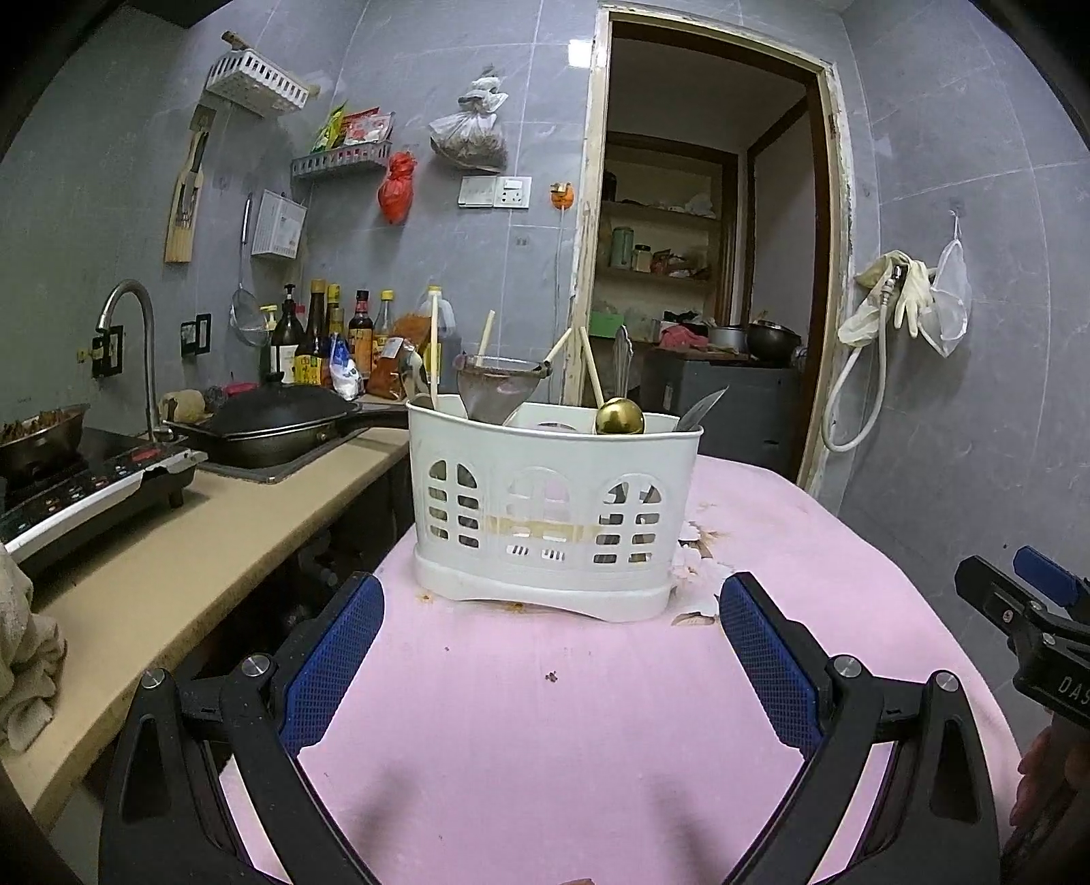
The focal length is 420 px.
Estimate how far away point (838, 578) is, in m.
0.304
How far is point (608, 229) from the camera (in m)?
2.010
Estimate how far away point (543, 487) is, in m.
0.233
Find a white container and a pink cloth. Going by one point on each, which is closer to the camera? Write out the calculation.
White container: at (554, 517), depth ≈ 23.9 cm
Pink cloth: at (494, 745), depth ≈ 15.6 cm
Compare the depths: 15.6 < 23.9
Closer: pink cloth
